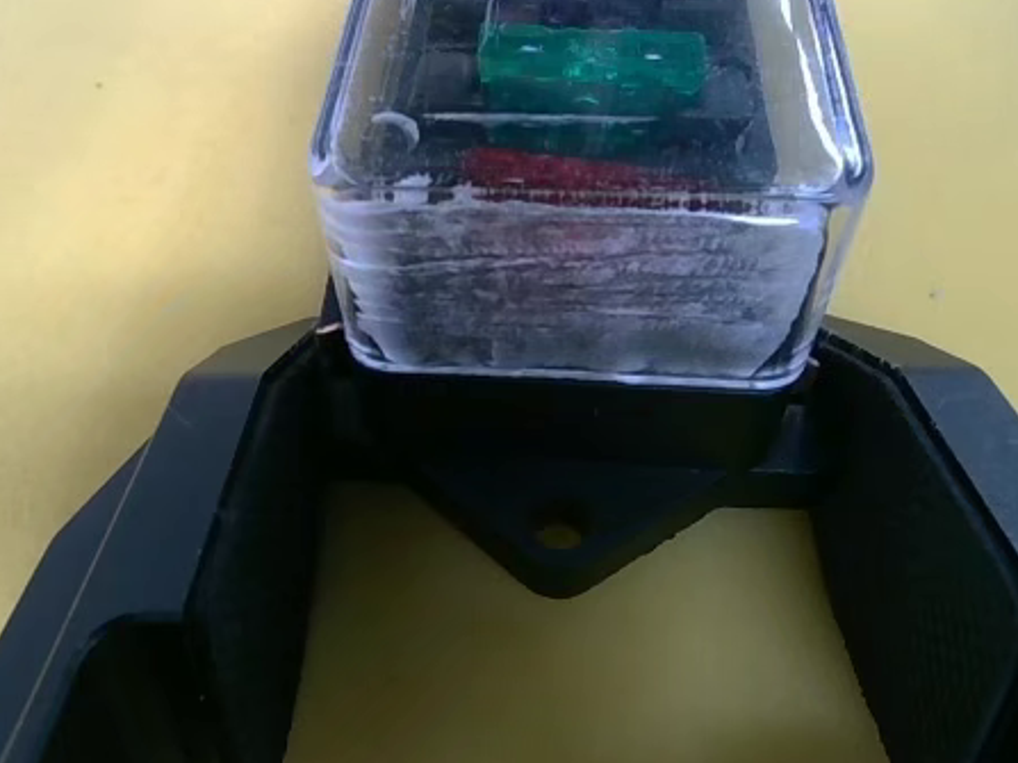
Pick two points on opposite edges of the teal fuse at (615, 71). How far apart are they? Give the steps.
True size ≈ 1.9 cm
Edge pixels: (478, 68), (704, 73)
Apparent size = √((704 − 478)² + (73 − 68)²) = 226 px
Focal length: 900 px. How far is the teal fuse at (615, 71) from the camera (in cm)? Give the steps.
Depth = focal length × true size / apparent size = 900 × 1.9 / 226 = 7.6 cm
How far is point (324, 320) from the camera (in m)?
0.082
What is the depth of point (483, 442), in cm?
8.2
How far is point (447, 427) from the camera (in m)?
0.080
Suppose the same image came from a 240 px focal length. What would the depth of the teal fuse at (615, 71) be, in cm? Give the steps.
Depth = focal length × true size / apparent size = 240 × 1.9 / 226 = 2.0 cm
